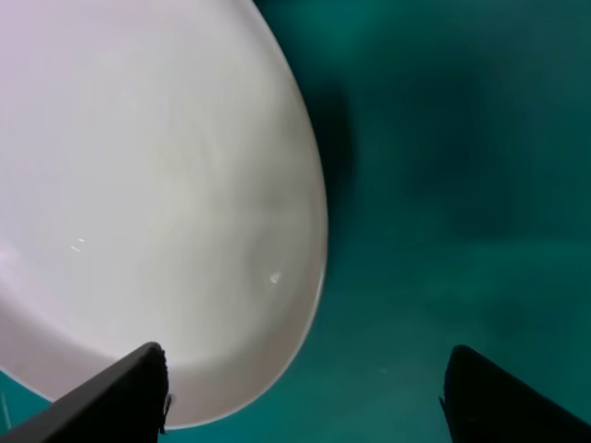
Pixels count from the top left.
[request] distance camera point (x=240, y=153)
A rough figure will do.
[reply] 13 centimetres.
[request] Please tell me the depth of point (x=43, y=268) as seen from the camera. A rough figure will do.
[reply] 17 centimetres.
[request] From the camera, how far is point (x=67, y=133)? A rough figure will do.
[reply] 15 centimetres.
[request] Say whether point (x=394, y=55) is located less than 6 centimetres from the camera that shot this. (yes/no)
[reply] No.
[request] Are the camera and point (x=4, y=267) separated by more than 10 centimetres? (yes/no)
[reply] Yes.
